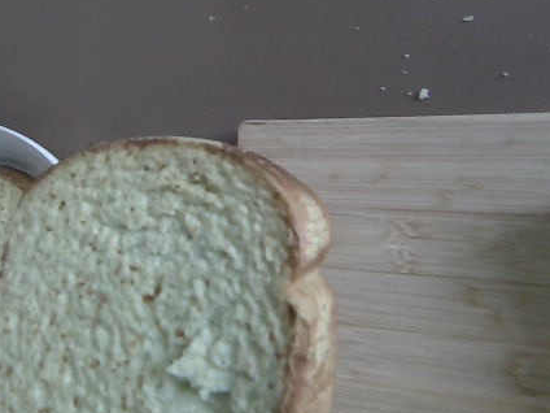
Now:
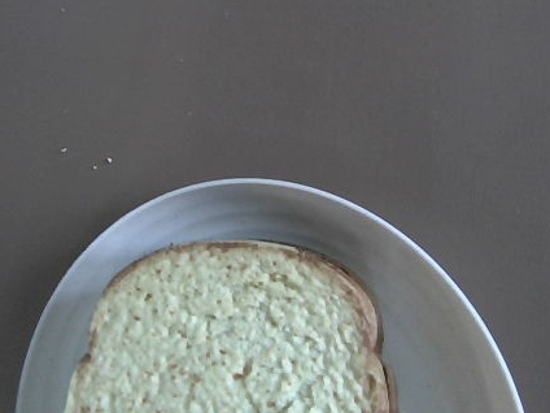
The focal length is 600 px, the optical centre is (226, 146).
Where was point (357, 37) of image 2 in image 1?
[42, 7]
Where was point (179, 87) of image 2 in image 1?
out of view
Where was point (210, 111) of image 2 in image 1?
out of view
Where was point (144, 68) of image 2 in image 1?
out of view
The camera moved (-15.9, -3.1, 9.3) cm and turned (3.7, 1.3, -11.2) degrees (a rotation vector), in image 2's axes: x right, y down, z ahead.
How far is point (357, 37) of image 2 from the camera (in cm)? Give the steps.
In image 1: (42, 7)
Lens distortion: small
Without the rotation = (42, 7) rotated by (-3.7, -1.3, 11.2) degrees = (57, 12)
Parallax in x = 57 - 357 = -300 px
Pixels from centre = 57 - 226 = -169 px
Depth = (focal length × move right - pixels from centre × move ahead) / parallax = (600 × (-15.9) - (-169) × 9.3) / (-300) = (-9540 - (-1571.7)) / (-300) = -7968.3 / (-300) = 26.6 cm
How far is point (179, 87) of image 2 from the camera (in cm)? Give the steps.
In image 1: out of view, so can't triangulate
Depth by eye ≈ 29.5 cm
